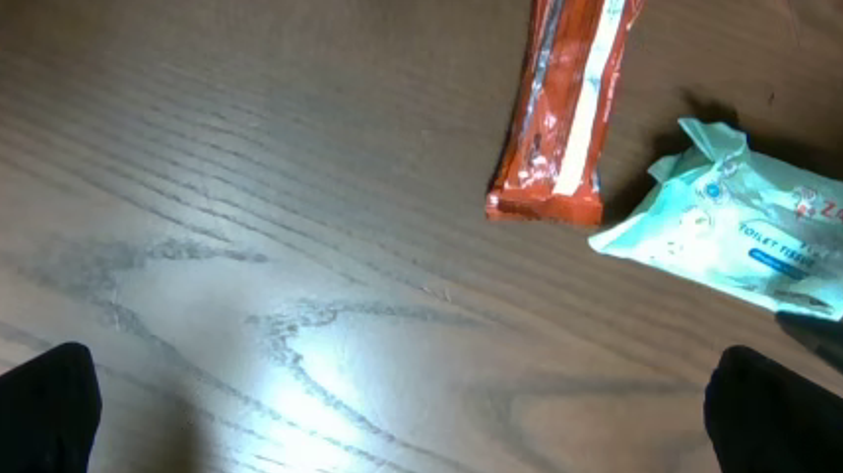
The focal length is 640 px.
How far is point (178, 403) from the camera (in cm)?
30.3
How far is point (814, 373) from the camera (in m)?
0.323
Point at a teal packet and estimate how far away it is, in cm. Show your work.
Location: (753, 225)
Opposite edges: (723, 291), (782, 162)
Size in pixels = √((782 - 723)² + (291 - 162)²) = 142 px
True size ≈ 6.4 cm
Depth = focal length · true size / size in pixels = 640 · 6.4 / 142 = 28.8 cm
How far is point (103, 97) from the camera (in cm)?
27.4
